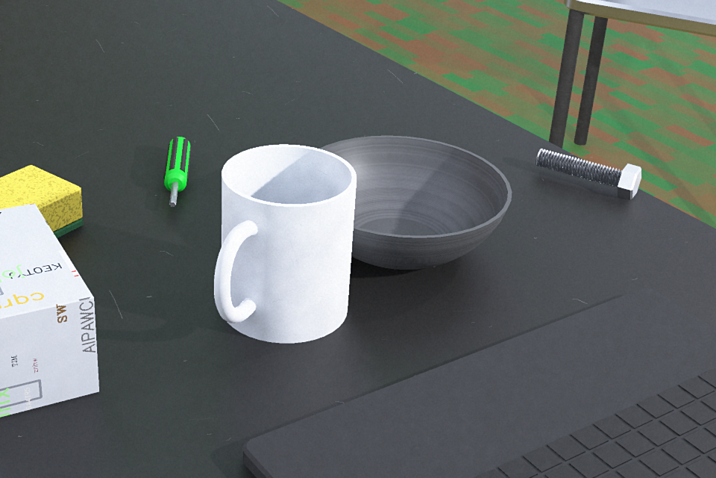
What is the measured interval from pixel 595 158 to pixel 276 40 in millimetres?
1504

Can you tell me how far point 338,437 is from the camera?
2.305ft

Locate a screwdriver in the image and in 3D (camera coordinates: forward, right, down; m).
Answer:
(177,166), at (0.971, -0.146, -0.058)

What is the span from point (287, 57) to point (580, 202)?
1.251 ft

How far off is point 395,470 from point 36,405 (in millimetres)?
222

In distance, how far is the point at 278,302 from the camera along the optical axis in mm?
785

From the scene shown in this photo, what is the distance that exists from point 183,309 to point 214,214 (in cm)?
13.5

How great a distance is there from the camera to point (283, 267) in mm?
771

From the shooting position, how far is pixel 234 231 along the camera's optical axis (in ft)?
2.45

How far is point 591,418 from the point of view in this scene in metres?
0.73

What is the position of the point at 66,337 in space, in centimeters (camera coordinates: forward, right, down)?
(71.2, -17.3, 5.8)

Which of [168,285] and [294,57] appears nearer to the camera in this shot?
[168,285]

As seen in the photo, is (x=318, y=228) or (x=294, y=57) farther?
(x=294, y=57)

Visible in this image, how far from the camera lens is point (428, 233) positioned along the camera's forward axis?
93.2 cm

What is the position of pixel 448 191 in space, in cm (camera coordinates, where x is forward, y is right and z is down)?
(95.5, 7.2, -3.8)

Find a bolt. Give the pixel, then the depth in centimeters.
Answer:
(594,172), 101.7 centimeters

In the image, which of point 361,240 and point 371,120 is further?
point 371,120

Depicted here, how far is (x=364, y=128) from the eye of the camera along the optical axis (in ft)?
3.61

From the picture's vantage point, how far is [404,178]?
0.97 metres
